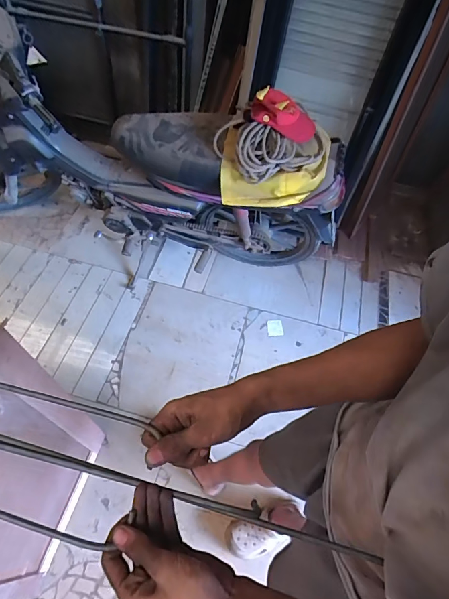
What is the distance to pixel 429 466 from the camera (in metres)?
0.311

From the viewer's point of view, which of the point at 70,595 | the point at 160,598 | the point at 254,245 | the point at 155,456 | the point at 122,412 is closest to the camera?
the point at 160,598

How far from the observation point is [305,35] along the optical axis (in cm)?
151.5

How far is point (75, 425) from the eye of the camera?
1085 millimetres

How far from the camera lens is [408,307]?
187.1cm

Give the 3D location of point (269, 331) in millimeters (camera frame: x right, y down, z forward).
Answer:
(204, 147, 1696)

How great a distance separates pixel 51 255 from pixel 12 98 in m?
0.924

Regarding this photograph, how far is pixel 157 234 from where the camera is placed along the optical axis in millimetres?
1738

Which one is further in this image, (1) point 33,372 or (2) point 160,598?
(1) point 33,372

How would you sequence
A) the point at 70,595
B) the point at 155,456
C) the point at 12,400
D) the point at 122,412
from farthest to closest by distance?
1. the point at 122,412
2. the point at 70,595
3. the point at 12,400
4. the point at 155,456

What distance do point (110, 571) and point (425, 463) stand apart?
0.291 m

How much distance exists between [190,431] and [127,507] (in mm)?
1119

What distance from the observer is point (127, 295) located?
1737 mm

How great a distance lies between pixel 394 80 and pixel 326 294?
938 millimetres

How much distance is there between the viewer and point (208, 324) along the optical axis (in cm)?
168.2

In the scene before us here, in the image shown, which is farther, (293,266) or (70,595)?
(293,266)

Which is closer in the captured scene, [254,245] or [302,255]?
[254,245]

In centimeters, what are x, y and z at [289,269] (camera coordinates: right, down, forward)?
(32.5, -15.2, 186.6)

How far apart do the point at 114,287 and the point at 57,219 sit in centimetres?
55.1

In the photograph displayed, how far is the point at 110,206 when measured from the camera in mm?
1604

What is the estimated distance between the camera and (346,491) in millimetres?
489

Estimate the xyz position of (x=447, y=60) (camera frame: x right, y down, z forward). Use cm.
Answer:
(97.9, -104.6, 164.4)

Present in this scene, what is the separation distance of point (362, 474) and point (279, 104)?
1037mm
